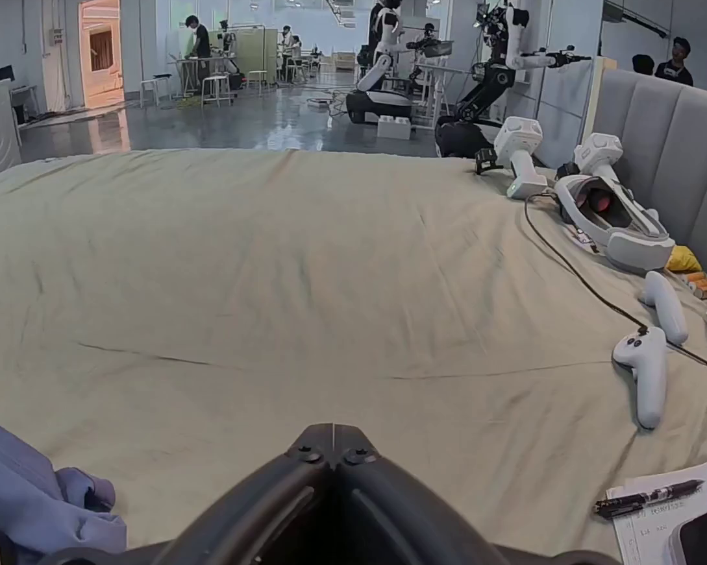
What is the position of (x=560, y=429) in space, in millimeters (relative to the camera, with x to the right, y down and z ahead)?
(188, 134, 286)

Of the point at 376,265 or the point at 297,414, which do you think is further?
the point at 376,265

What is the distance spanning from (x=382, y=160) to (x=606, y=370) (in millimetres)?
750

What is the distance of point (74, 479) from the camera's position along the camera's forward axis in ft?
0.604

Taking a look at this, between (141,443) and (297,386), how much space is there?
0.467ft

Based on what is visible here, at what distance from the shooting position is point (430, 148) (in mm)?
3069

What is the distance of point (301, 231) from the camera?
1.830ft

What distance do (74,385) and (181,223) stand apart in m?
0.343

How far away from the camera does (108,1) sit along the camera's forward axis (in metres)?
4.420

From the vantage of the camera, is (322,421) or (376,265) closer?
(322,421)

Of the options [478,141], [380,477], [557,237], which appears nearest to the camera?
[380,477]

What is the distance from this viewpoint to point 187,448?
0.818 ft

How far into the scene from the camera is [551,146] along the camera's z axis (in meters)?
2.674

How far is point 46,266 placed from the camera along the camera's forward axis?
421 millimetres

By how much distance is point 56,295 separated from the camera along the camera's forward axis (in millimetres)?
372

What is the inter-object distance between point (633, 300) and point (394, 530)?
0.577 m

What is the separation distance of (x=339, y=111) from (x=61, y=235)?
4.412 metres

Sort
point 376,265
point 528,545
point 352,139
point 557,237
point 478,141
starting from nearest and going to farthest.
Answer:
1. point 528,545
2. point 376,265
3. point 557,237
4. point 478,141
5. point 352,139

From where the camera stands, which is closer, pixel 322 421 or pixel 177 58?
pixel 322 421

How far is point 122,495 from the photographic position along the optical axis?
204 millimetres

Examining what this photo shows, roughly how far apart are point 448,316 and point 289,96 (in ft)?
19.161

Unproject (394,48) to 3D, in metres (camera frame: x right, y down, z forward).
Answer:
(0.444, -2.394, 3.285)

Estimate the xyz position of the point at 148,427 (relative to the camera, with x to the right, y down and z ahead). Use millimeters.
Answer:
(-166, 121, 257)
